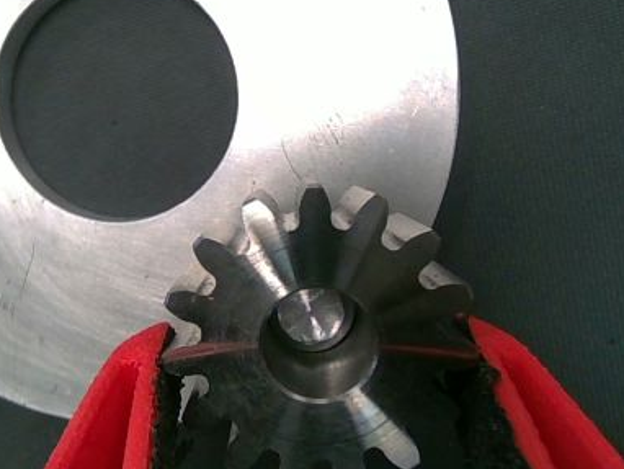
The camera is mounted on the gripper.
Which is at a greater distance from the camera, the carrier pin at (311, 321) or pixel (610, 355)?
Pixel (610, 355) is farther.
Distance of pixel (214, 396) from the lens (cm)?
Around 8.3 cm.
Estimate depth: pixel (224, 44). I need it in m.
I'd estimate 0.124 m.
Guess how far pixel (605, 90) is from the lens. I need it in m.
It's 0.128 m away.
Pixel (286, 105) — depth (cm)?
It's about 12.0 cm away.
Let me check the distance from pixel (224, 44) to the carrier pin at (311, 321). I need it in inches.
My estimate is 2.6 in.
